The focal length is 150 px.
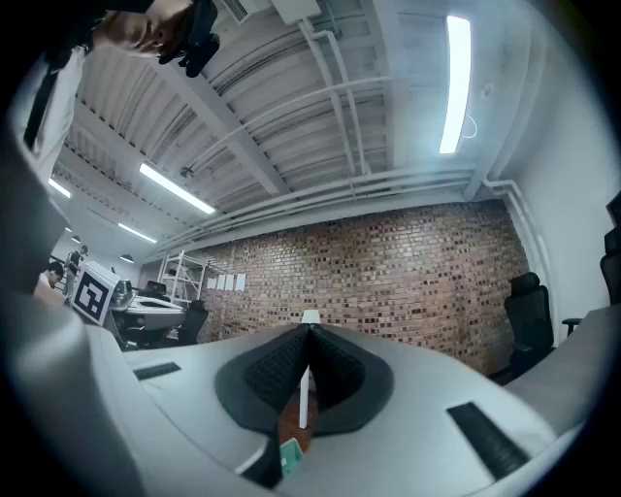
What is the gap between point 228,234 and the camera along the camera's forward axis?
9.417ft

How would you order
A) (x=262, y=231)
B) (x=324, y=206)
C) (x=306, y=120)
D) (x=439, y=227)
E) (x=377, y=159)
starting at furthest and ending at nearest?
(x=262, y=231), (x=324, y=206), (x=377, y=159), (x=439, y=227), (x=306, y=120)

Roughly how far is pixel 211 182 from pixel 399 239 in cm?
293.7

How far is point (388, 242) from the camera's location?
66.84 inches

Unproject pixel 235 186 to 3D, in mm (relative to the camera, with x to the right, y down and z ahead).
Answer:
(-1239, -998, 2162)

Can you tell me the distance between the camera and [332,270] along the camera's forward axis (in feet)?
6.00

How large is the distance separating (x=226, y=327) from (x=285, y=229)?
6.305 feet

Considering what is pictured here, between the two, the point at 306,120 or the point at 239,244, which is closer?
the point at 306,120

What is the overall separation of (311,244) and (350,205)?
81.2cm

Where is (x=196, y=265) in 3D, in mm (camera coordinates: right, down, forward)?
(-2545, 405, 2781)

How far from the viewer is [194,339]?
147.1 centimetres

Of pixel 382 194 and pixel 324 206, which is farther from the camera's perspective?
pixel 324 206

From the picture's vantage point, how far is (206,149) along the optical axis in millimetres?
1472

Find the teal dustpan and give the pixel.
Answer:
(288, 457)

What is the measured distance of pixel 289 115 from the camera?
1.23 meters

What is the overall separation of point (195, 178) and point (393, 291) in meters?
3.27

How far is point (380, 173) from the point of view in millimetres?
1496

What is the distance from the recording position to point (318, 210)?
2246mm
